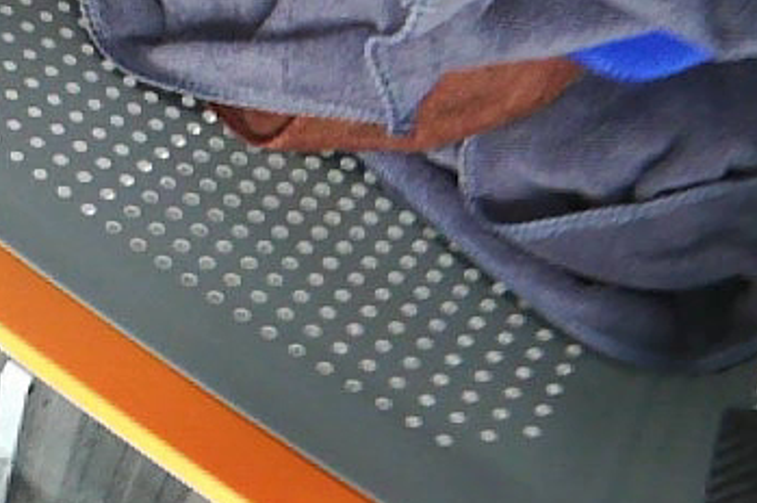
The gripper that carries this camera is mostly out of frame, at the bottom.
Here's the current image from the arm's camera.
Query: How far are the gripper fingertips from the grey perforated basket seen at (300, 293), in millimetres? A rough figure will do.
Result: About 229 millimeters straight-line.
